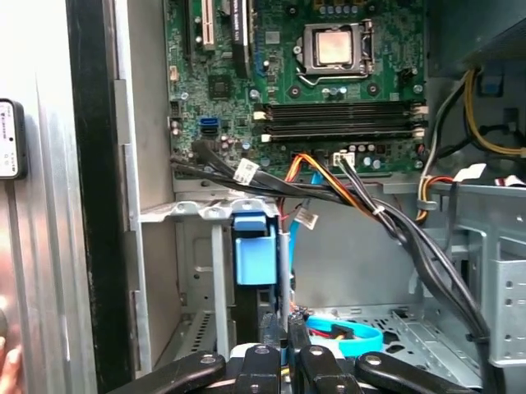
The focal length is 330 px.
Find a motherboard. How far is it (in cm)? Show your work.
Pixel: (276, 80)
Opposite edges: (169, 88), (424, 88)
Size in pixels = 424 − 169 = 255 px
Physical size ≈ 24.3 cm
Depth = focal length × physical size / size in pixels = 330 × 24.3 / 255 = 31.4 cm
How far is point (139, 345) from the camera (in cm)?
17.1
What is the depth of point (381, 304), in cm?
34.6
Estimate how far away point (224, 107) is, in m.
0.31
